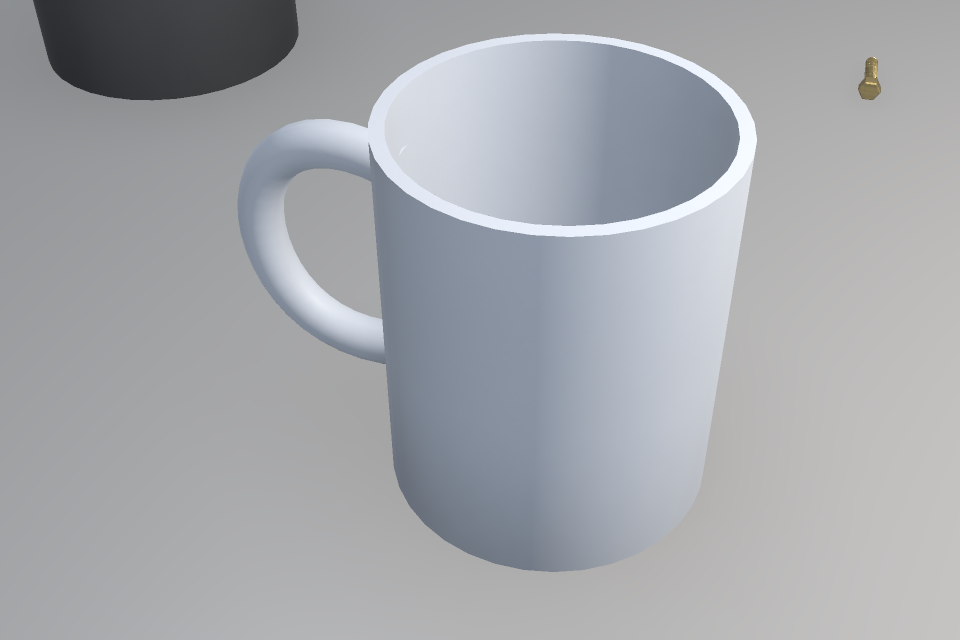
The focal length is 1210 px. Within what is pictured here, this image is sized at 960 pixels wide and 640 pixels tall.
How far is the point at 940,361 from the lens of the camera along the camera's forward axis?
29.8 centimetres

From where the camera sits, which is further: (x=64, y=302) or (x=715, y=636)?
(x=64, y=302)

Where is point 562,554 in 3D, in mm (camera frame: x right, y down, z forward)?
(17, 48, 246)

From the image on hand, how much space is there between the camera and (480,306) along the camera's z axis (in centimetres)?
20.8

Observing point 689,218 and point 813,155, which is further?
point 813,155

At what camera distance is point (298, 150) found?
24.2cm

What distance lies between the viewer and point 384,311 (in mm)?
238

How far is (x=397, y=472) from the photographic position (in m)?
0.27

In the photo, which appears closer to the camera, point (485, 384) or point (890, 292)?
point (485, 384)

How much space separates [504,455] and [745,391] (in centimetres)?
8.5

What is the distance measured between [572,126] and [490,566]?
9.5 cm

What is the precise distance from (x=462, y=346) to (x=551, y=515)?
0.144 feet

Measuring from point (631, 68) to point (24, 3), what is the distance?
0.30m

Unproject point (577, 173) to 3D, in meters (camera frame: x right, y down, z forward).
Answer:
(0.021, -0.032, 0.266)

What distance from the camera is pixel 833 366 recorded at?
297mm

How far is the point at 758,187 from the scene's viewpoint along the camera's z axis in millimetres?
357

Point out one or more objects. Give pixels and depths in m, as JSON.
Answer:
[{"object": "mug", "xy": [526, 321], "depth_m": 0.207}]

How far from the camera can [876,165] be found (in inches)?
14.40
